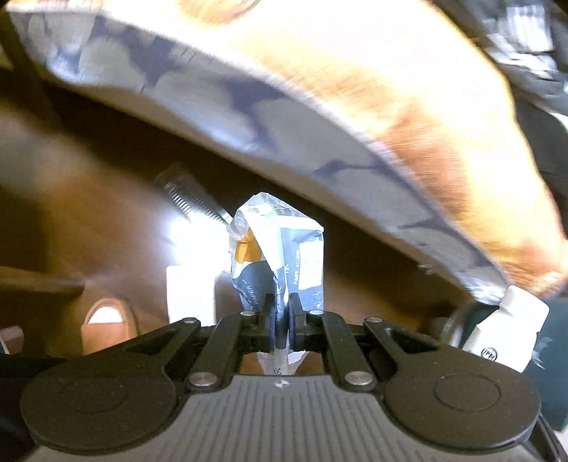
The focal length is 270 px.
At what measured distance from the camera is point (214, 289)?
488mm

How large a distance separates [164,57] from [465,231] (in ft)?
1.096

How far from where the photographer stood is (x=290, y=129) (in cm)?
22.0

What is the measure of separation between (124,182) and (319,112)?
1.468 feet

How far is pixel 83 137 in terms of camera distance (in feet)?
1.466

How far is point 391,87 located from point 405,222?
0.156 metres

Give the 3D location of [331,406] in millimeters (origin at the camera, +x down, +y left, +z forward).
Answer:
(38, -11, 50)

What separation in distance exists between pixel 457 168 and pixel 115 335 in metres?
0.546

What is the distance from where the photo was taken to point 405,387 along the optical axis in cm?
5.2

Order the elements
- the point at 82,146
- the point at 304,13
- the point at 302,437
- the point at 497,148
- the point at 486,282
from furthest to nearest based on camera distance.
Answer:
1. the point at 82,146
2. the point at 486,282
3. the point at 497,148
4. the point at 304,13
5. the point at 302,437

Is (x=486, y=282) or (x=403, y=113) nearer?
(x=403, y=113)

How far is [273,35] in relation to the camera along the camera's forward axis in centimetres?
15.2

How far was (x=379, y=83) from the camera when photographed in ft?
0.536

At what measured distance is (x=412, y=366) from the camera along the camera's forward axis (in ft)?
0.195

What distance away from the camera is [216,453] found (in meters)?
0.036

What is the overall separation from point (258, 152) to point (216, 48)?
5.12 inches

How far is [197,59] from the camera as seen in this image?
168 millimetres

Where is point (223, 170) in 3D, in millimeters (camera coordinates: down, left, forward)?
(-137, 119, 522)

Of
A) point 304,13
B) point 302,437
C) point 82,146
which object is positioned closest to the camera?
point 302,437

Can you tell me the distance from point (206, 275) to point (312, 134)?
35.7 cm

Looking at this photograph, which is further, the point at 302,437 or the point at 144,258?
the point at 144,258

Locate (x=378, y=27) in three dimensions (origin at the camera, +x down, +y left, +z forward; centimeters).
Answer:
(-18.1, -8.4, 16.5)

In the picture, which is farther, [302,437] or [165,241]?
[165,241]
